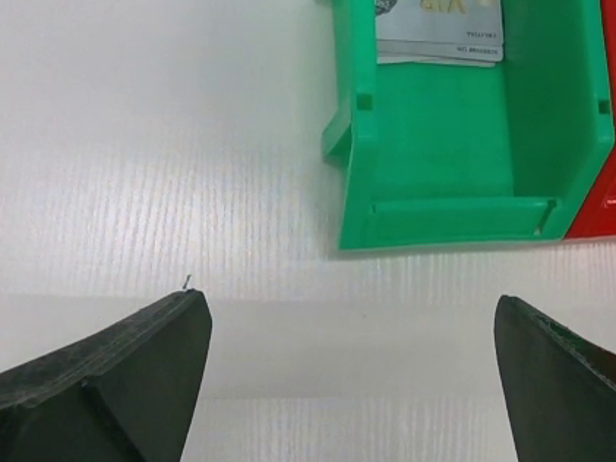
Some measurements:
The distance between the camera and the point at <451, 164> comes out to 31 centimeters.
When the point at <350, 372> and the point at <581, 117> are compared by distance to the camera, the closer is the point at <581, 117>.
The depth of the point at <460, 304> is 31 centimeters.
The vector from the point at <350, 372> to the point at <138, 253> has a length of 12 centimeters.
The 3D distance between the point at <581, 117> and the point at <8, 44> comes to 27 centimeters.
